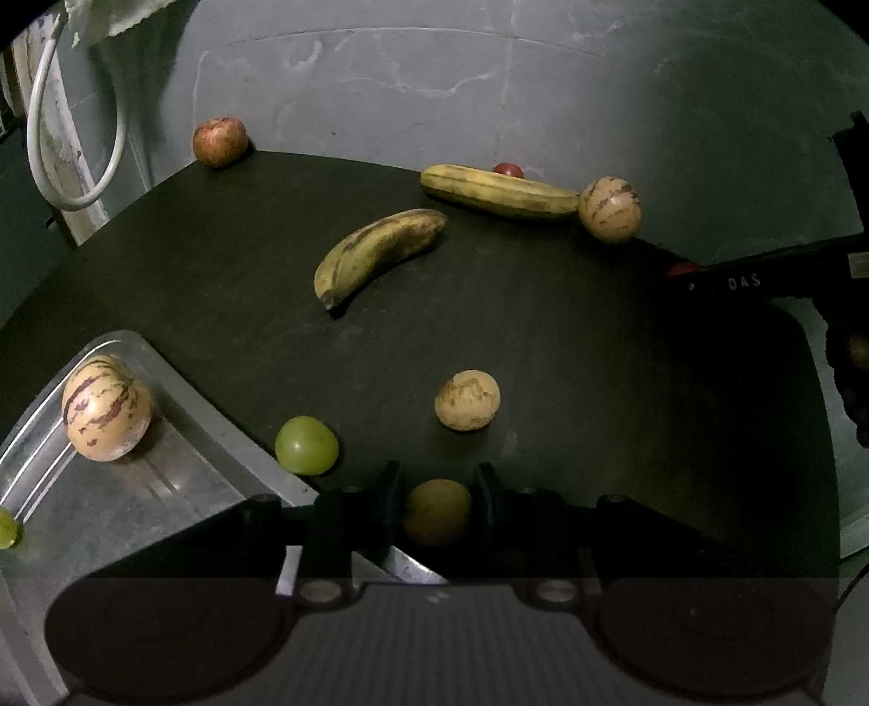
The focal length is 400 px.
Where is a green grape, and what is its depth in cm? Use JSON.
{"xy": [306, 445], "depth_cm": 15.7}
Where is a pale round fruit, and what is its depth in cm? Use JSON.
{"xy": [466, 399], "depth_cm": 17.2}
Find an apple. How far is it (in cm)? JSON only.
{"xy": [219, 142], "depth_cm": 33.0}
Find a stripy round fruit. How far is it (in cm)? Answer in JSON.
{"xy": [106, 408], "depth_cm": 13.5}
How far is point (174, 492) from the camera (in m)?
0.158
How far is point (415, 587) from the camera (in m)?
0.060
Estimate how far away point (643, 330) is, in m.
0.242
